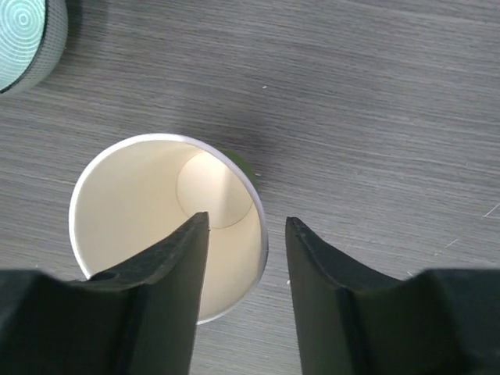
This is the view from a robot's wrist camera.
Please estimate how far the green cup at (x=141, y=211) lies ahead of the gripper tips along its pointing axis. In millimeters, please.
21 mm
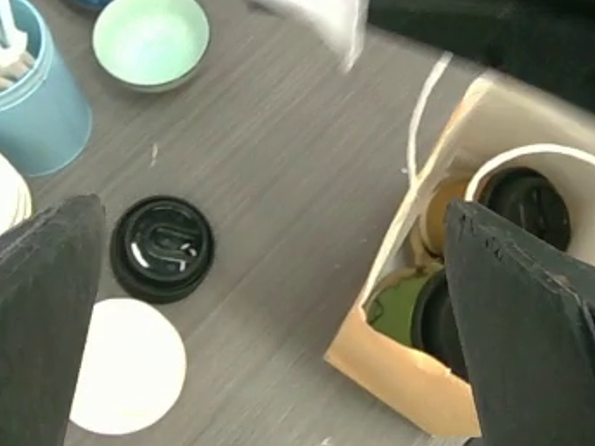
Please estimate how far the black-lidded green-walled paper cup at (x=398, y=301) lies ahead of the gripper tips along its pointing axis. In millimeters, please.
127 mm
